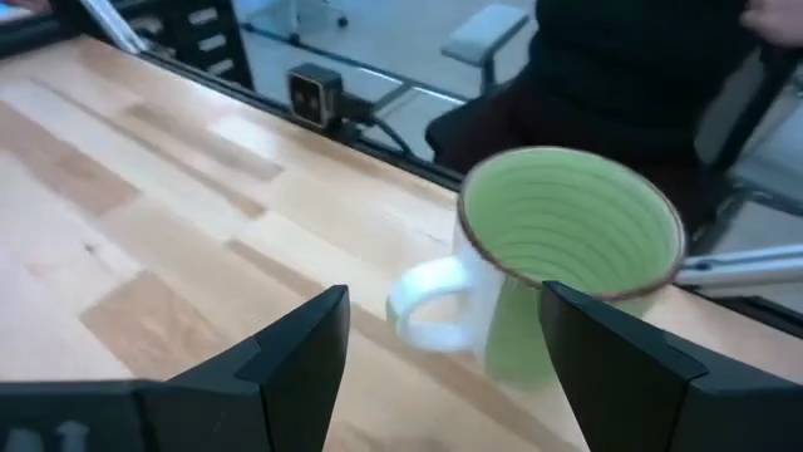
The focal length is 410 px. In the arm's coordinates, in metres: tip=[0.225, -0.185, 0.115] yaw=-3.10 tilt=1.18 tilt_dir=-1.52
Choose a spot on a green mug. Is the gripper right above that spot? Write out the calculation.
Green mug: at (566, 264)
Spot straight below the gripper: below the picture
Error right in the picture ≈ 0.067 m
Error up in the picture ≈ 0.067 m
Picture right, in the arm's axes = (cos(yaw), sin(yaw)) = (cos(-3.10), sin(-3.10)) = (-0.999, -0.042)
Picture up, in the arm's axes = (-sin(yaw), cos(yaw)) = (0.042, -0.999)
Move = error right × picture right + error up × picture up = 0.067 × (-0.999, -0.042) + 0.067 × (0.042, -0.999) = (-0.064, -0.070) m
Target = tip + move = (0.225, -0.185) + (-0.064, -0.070) = (0.161, -0.255) m
Distance to move = √((-0.064)² + (-0.070)²) = 0.095 m
Lined up (within 0.02 m)? 0.095 ≥ 0.02, so no
